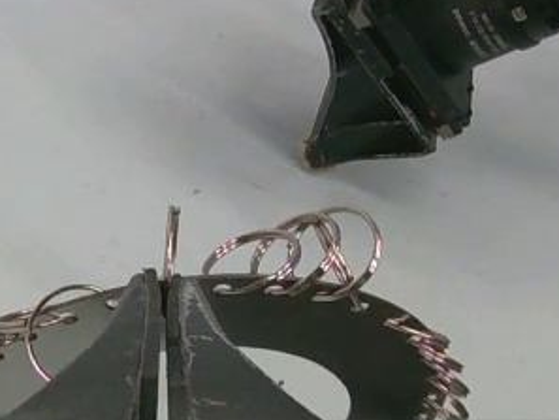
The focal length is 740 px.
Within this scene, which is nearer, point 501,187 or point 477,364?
point 477,364

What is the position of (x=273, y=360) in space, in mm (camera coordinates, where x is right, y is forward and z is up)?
(-4, 388, -78)

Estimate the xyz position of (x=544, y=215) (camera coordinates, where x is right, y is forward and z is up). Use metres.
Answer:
(0.150, 0.447, -0.003)

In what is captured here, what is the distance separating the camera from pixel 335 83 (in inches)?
15.60

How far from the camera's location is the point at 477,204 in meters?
0.449

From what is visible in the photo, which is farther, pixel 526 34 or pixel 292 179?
pixel 292 179

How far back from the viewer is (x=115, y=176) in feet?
1.462

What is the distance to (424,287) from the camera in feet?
1.367

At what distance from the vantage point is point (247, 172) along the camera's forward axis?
0.453m

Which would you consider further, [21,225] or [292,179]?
[292,179]

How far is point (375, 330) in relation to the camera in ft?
0.602

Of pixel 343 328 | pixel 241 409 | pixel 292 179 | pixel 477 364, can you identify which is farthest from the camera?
pixel 292 179

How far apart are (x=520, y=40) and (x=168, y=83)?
9.12 inches

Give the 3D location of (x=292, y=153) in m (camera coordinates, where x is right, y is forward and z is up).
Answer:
(0.007, 0.462, 0.035)

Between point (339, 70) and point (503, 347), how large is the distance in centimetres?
16.7

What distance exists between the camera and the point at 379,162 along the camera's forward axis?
0.461 meters

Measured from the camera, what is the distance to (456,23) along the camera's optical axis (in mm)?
345

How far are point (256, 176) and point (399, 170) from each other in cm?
8.6

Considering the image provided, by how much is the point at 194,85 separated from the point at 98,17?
9.8 centimetres

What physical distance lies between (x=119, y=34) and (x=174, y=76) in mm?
58

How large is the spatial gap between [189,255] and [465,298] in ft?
0.500

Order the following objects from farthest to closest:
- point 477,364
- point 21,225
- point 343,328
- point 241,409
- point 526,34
point 21,225 → point 477,364 → point 526,34 → point 343,328 → point 241,409

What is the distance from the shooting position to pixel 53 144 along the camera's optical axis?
1.498 ft
